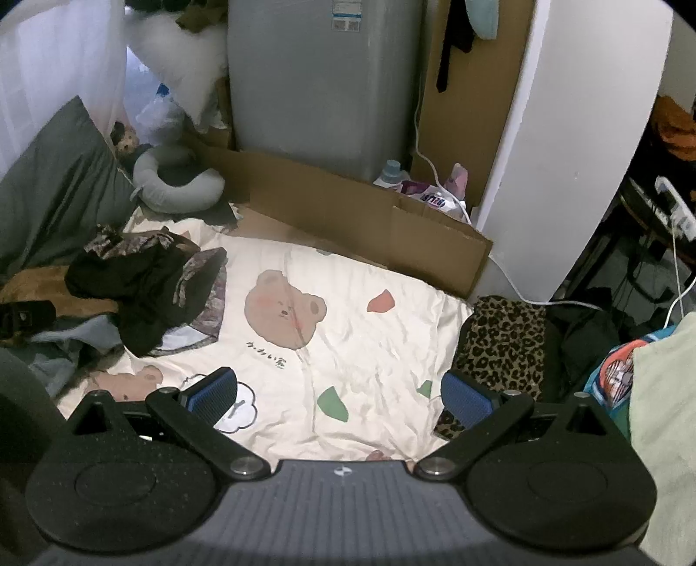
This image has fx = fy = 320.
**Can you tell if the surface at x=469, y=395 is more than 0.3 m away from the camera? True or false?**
false

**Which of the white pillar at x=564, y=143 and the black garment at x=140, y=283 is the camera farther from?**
The black garment.

